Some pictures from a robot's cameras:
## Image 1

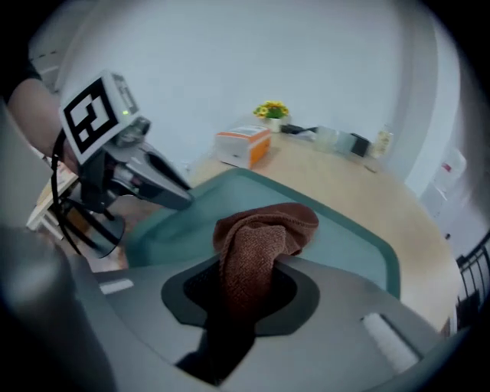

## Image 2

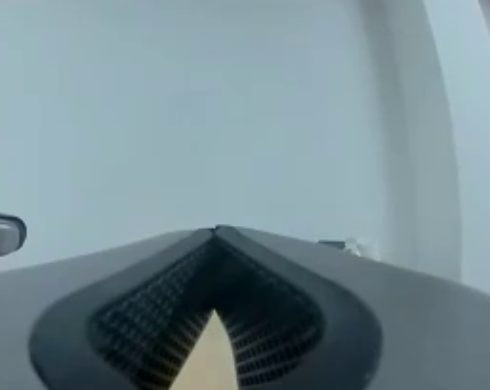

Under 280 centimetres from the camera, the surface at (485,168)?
Yep.
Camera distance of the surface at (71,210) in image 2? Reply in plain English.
About 92.9 centimetres from the camera.
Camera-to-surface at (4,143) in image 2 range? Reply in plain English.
Depth: 82.7 centimetres.
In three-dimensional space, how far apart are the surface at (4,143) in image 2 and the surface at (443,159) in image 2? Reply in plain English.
That's roughly 172.5 centimetres.
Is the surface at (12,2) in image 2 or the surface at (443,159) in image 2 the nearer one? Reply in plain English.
The surface at (12,2) in image 2 is closer.
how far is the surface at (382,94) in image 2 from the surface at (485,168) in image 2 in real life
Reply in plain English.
Straight line: 59.1 centimetres.
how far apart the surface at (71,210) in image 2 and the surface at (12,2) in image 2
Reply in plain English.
About 85.5 centimetres.
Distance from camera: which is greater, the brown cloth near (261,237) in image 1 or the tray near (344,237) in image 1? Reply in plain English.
It would be the tray.
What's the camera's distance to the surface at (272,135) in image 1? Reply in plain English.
I'd say 54.6 centimetres.
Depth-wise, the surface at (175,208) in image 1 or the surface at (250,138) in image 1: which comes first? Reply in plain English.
The surface at (175,208) in image 1, it seems.
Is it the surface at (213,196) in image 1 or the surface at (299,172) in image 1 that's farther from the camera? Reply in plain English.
The surface at (299,172) in image 1, I'd say.
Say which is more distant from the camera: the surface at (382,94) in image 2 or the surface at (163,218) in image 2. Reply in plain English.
That's the surface at (382,94) in image 2.
